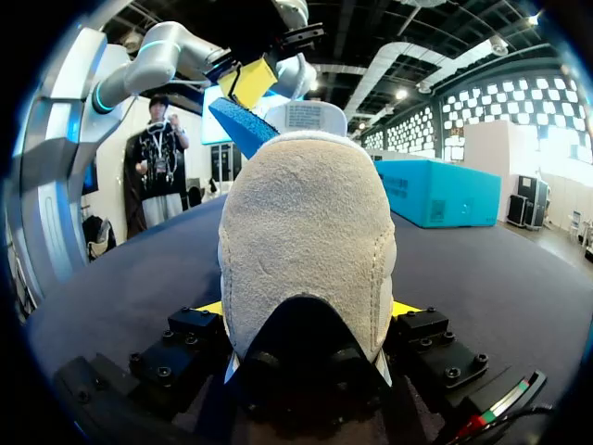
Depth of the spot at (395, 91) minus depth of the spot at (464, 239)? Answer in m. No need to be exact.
4.0 m
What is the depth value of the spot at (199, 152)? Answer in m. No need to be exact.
3.9 m
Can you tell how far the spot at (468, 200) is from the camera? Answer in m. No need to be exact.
0.3 m
